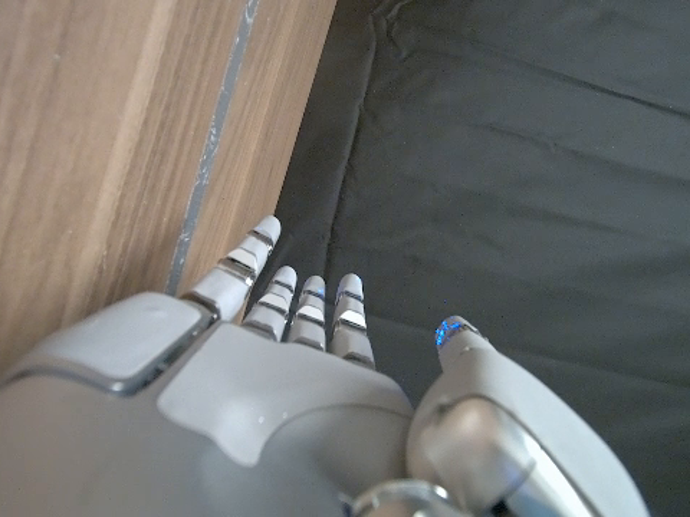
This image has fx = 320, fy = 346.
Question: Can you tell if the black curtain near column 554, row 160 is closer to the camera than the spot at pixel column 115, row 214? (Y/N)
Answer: N

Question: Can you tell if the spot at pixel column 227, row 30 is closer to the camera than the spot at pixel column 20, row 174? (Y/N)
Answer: N

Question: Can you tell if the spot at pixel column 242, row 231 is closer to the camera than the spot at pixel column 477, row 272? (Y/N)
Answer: Y

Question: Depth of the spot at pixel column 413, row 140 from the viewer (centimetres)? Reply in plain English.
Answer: Along the camera's viewing axis, the spot at pixel column 413, row 140 is 48.1cm out.

